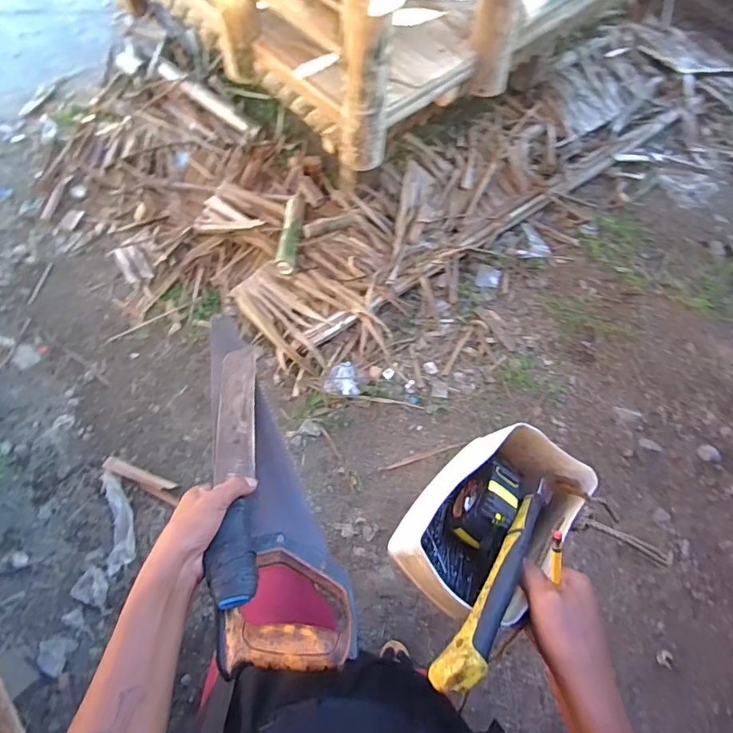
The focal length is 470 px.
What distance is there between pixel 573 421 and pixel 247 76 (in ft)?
4.686

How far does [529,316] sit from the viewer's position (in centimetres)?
181.4

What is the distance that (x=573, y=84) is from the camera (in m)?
2.269

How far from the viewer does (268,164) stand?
6.607 ft

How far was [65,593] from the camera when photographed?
134.7 centimetres

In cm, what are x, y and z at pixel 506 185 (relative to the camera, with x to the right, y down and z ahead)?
(59.2, -76.4, 199.9)

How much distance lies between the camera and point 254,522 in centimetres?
52.4

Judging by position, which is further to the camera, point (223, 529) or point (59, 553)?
point (59, 553)

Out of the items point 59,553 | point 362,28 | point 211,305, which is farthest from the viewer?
point 211,305

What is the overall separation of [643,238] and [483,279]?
76.2 centimetres

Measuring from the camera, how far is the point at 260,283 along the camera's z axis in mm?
1784

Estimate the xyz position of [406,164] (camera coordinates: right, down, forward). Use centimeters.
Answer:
(16.4, -84.2, 196.7)

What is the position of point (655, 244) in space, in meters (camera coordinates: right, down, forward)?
(1.221, -0.515, 2.000)

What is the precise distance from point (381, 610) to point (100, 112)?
7.425 feet

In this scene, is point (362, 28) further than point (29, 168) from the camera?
No

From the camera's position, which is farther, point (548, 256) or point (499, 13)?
point (548, 256)

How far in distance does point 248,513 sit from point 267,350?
1.229 metres

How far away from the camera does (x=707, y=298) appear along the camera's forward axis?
1871 mm

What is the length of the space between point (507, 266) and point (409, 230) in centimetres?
42.1

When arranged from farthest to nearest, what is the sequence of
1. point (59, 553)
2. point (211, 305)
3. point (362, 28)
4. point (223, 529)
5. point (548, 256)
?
point (548, 256) → point (211, 305) → point (59, 553) → point (362, 28) → point (223, 529)

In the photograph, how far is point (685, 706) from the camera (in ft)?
4.142

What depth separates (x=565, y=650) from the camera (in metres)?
0.369

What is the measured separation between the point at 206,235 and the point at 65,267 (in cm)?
54.7
